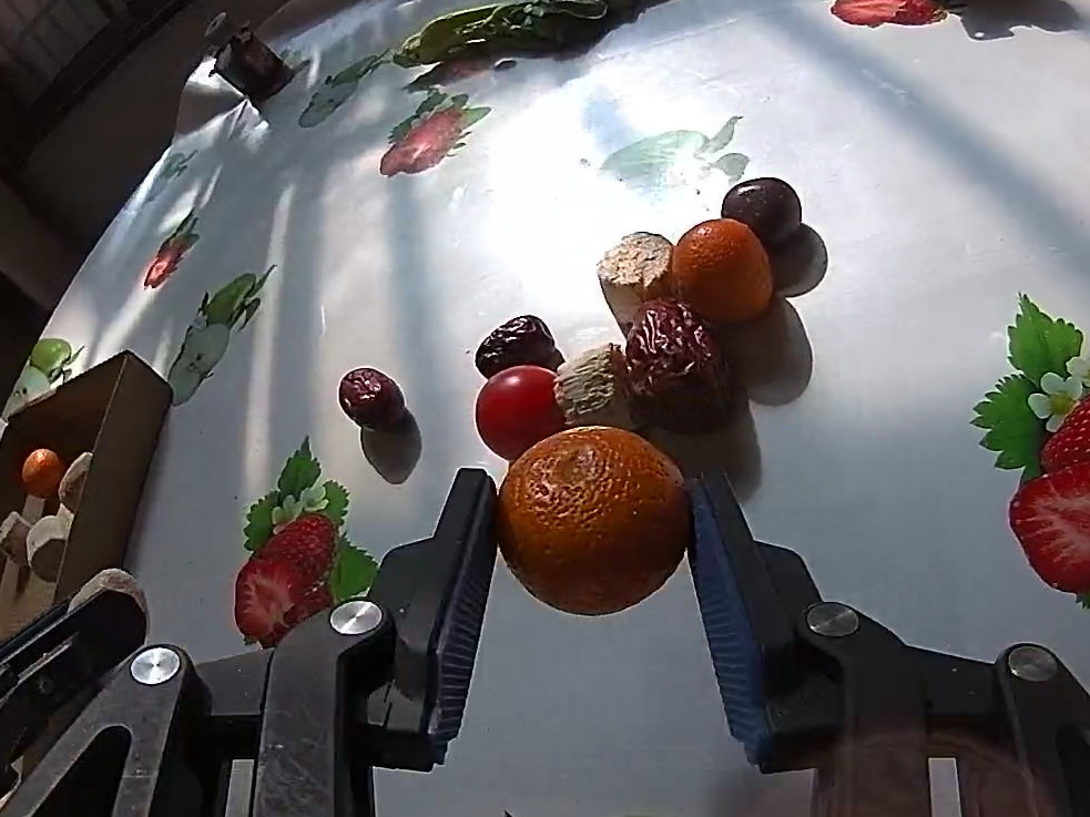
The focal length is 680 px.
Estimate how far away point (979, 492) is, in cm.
14.5
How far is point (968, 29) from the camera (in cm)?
25.0
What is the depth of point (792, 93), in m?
0.270
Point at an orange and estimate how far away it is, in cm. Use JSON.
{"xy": [592, 519], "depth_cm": 10.6}
